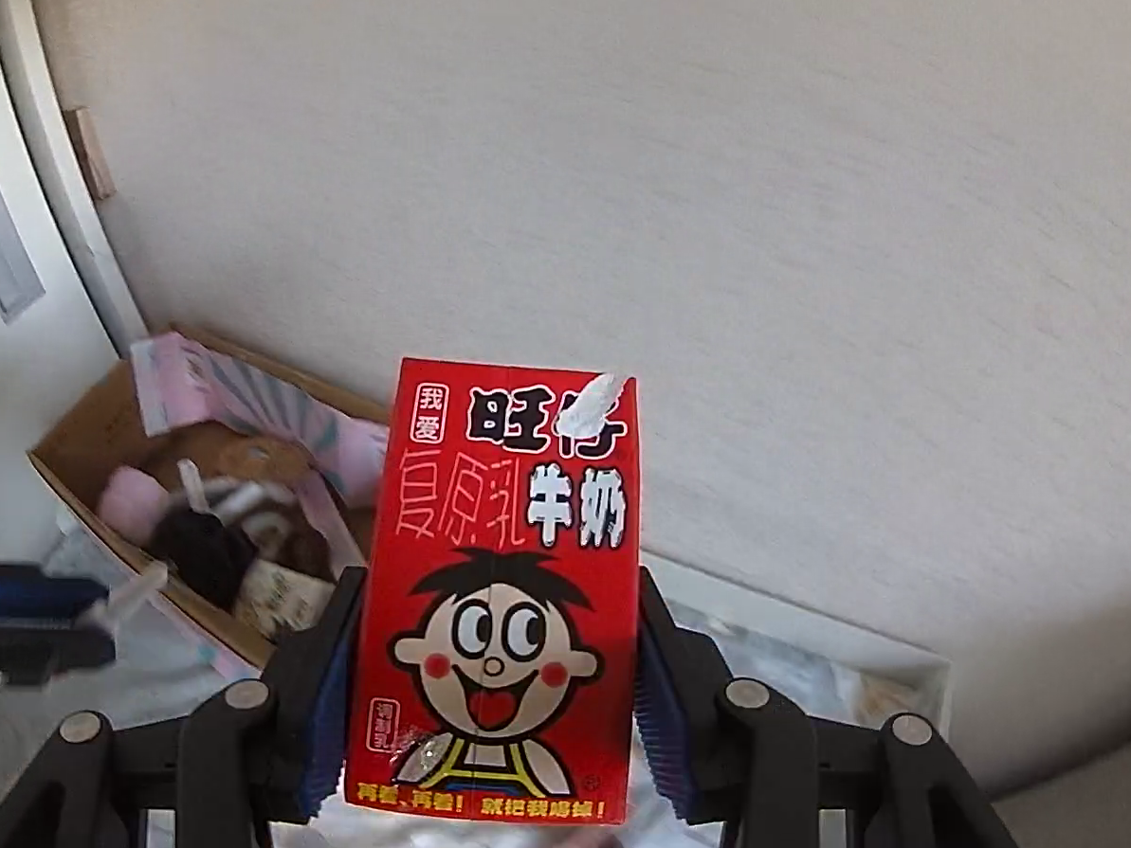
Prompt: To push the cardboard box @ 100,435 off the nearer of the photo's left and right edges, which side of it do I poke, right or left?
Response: Right

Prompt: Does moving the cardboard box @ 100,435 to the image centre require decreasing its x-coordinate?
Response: No

